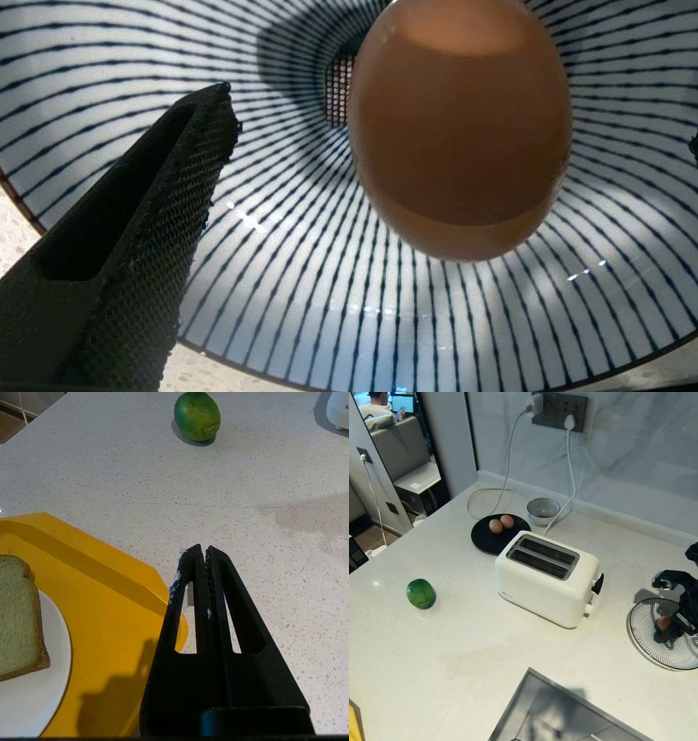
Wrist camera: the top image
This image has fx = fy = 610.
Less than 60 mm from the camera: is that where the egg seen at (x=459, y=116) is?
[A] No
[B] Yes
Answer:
A
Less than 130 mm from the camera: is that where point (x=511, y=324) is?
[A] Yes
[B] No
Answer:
B
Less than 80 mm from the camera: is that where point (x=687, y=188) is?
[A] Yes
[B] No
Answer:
B
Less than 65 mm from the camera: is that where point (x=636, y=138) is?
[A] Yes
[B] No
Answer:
B
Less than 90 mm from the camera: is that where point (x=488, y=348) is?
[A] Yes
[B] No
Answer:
B
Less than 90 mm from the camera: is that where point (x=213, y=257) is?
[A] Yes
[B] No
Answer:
B
